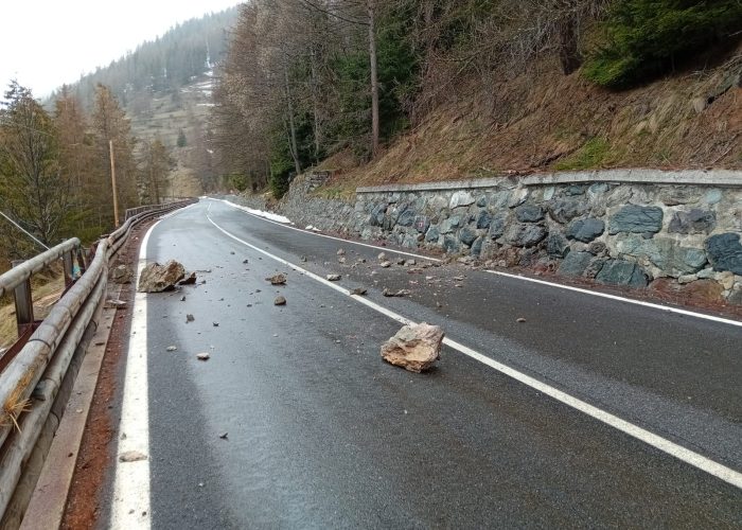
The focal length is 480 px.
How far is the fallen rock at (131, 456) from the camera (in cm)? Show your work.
Edge pixels: (118, 458), (147, 455)
True size ≈ 19.0 cm
Apparent size = √((147 - 118)² + (458 - 455)²) = 29 px
Distance from the camera = focal length · true size / apparent size = 480 · 19.0 / 29 = 314.5 cm
